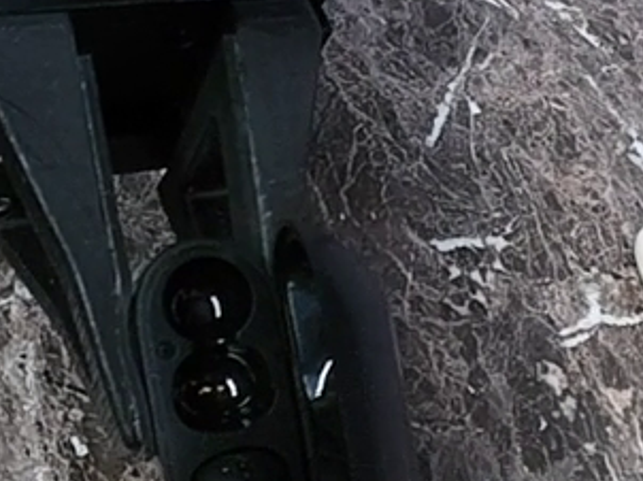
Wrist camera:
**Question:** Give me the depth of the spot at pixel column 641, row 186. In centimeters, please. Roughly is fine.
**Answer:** 37 centimeters

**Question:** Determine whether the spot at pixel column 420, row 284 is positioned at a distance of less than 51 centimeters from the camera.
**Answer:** yes

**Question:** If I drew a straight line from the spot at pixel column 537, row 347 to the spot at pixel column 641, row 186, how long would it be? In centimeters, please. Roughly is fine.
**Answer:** 13 centimeters

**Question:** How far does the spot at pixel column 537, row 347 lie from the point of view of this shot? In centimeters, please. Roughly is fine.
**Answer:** 31 centimeters

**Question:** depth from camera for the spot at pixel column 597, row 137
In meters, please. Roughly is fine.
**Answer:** 0.38 meters

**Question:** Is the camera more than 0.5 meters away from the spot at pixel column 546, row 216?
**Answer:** no

